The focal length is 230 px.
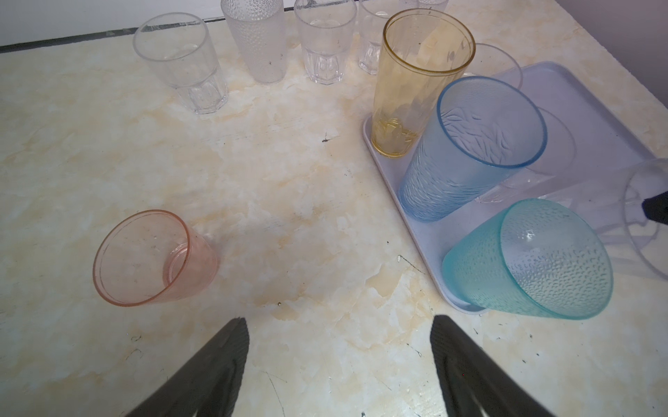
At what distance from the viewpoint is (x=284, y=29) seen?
314mm

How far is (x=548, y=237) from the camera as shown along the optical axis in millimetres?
200

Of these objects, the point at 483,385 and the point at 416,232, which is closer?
the point at 483,385

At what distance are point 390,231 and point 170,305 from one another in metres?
0.255

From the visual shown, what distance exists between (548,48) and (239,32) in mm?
543

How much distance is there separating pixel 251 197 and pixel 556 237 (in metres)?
0.311

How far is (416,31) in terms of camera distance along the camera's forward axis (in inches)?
9.28

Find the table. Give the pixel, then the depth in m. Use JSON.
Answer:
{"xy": [289, 181], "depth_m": 0.309}

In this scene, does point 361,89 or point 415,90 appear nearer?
point 415,90

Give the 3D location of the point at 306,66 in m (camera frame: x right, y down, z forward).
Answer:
(-0.051, -0.196, 0.371)

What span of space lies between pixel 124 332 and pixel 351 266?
0.240 m

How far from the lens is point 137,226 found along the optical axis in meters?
0.209

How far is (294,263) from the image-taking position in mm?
269

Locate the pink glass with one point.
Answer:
(151, 258)

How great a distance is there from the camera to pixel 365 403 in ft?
0.729

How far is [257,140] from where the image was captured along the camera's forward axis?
0.332 m

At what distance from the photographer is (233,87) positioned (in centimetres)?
36.9

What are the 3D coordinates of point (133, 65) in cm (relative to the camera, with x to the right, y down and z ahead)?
(-33.2, -20.1, 37.8)

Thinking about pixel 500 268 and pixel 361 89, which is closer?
pixel 500 268
